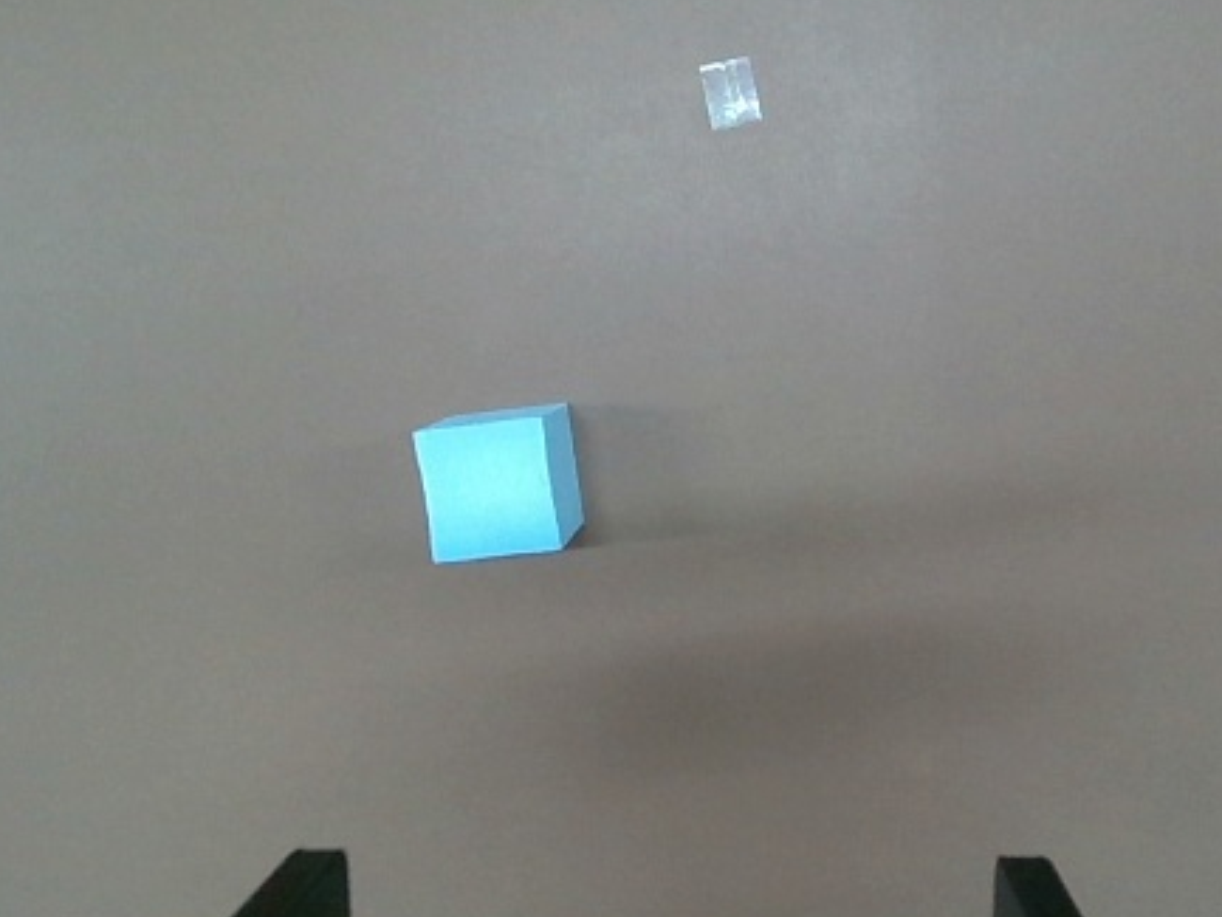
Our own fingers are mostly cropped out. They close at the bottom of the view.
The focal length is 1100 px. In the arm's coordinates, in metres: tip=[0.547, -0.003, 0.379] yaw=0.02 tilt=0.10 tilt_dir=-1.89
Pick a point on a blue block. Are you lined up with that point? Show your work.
Blue block: at (500, 478)
Going straight down, the gripper lands at: (750, 445)
Offset right in the image ≈ -0.110 m
Offset up in the image ≈ -0.003 m
Image right, in the arm's axes = (cos(yaw), sin(yaw)) = (cos(0.02), sin(0.02)) = (1.000, 0.020)
Image up, in the arm's axes = (-sin(yaw), cos(yaw)) = (-0.020, 1.000)
Move = offset right × image right + offset up × image up = -0.110 × (1.000, 0.020) + (-0.003) × (-0.020, 1.000) = (-0.110, -0.005) m
Target = tip + move = (0.547, -0.003) + (-0.110, -0.005) = (0.437, -0.008) m
Length of the move = √((-0.110)² + (-0.005)²) = 0.110 m
Lined up (within 0.02 m)? 0.110 ≥ 0.02, so no
